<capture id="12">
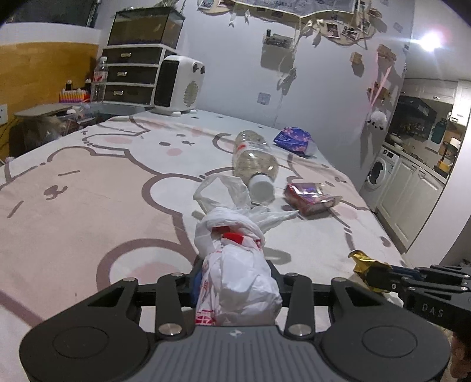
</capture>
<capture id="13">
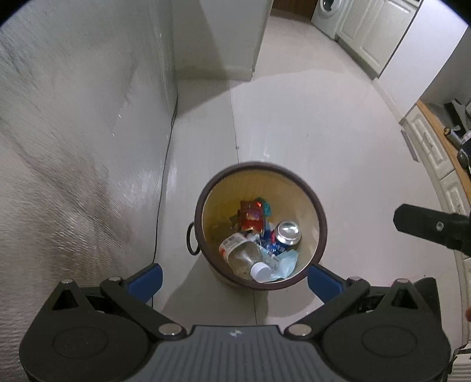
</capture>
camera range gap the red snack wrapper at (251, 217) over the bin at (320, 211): 93 millimeters
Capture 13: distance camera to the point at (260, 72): 1010 millimeters
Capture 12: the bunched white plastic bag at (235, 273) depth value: 98 millimeters
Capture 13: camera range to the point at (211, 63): 846 millimeters
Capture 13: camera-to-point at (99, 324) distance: 55 millimeters
